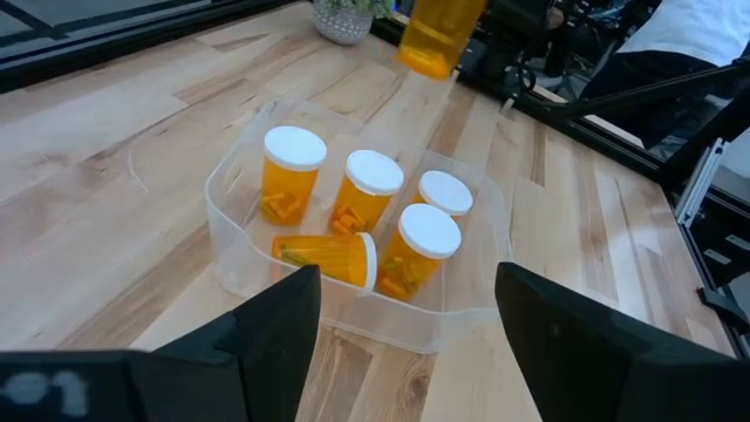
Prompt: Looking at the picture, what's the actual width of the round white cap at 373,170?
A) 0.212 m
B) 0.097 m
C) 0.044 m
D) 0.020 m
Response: C

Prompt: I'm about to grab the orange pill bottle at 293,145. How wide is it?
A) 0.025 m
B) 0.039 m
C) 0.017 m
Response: B

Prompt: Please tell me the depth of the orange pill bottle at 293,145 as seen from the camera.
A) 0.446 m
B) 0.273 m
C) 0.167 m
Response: B

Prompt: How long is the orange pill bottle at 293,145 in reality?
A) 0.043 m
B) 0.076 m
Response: B

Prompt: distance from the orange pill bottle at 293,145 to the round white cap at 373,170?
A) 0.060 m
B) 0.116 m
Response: A

